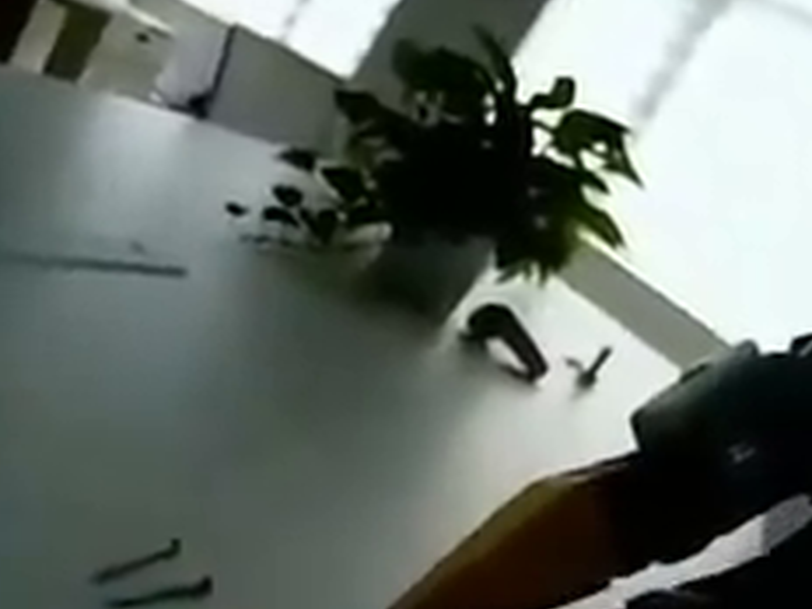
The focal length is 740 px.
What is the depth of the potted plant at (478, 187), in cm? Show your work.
True size ≈ 36.8 cm
Edge pixels: (337, 106), (577, 243)
Apparent size = √((577 − 337)² + (243 − 106)²) = 276 px
Depth = focal length × true size ÷ apparent size = 740 × 36.8 ÷ 276 = 98.7 cm
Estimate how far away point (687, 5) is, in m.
2.359
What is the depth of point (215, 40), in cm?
364.9
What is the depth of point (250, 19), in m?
3.559
